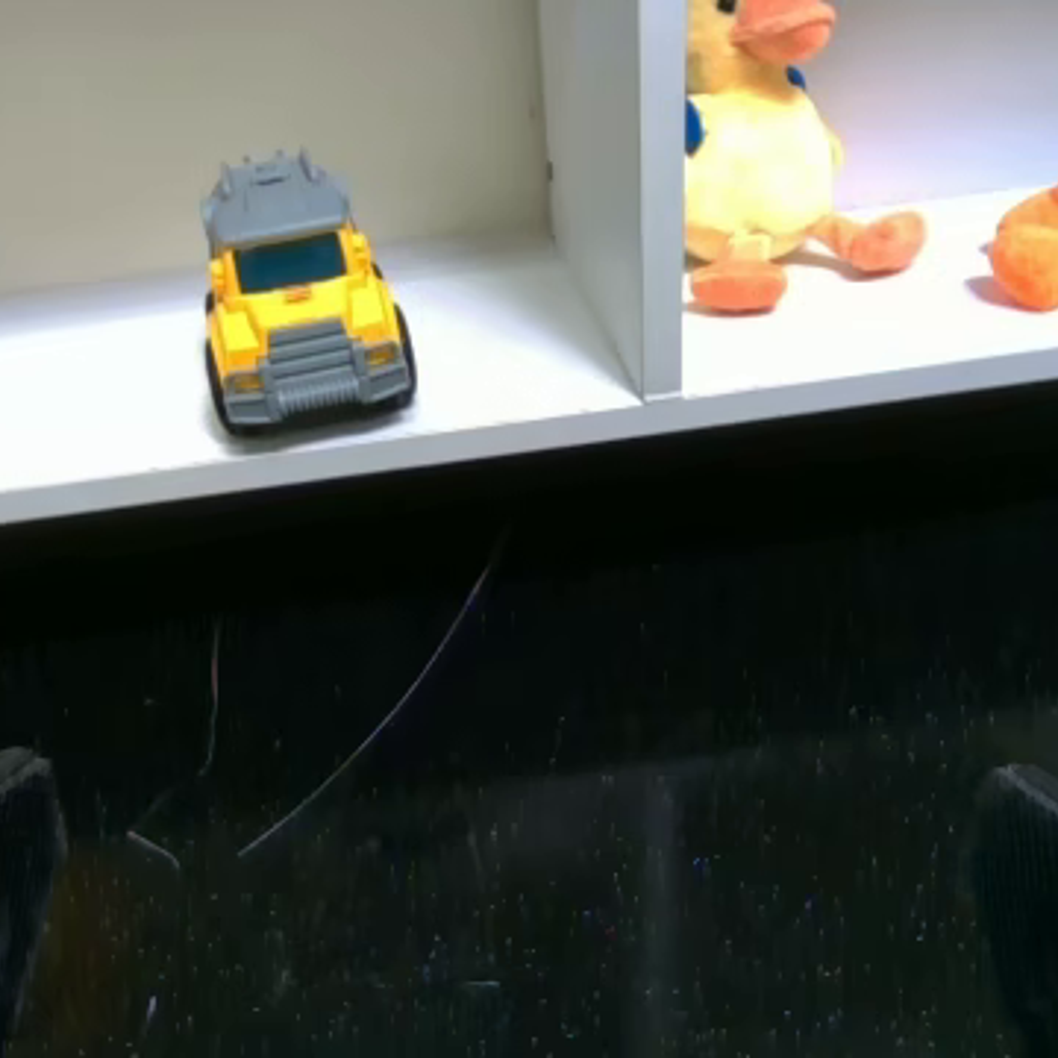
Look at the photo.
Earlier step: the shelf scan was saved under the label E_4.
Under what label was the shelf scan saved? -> E_4
How far into the scene is the yellow truck at <307, 301>, counting from the camera? Use cm. Just the number. -> 28.9
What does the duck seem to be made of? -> It seems to be made of soft plush fabric.
Set the gripper width for the yellow truck at <307, 301>: how wide is it? Use cm. Just the number. -> 5.5
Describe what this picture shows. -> A yellow and grey toy truck and a plush duck sit in neighbouring compartments of a white shelf, with an orange item partly visible at the right edge and a dark area below.
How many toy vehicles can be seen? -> There is one toy vehicle.
